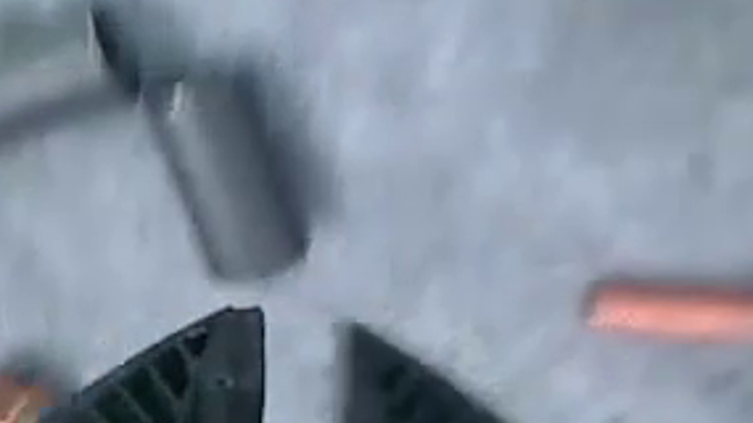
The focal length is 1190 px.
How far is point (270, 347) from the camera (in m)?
0.21
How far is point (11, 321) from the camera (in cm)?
21.2
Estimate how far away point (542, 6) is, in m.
0.20
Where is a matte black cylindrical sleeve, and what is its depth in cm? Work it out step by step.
Pixel: (233, 178)
Endpoints: (192, 75), (270, 274)
Span in the image = √((270 - 192)² + (274 - 75)²) = 214 px
Actual span ≈ 3.4 cm
Distance = focal length × actual span / span in the image = 1190 × 3.4 / 214 = 18.9 cm
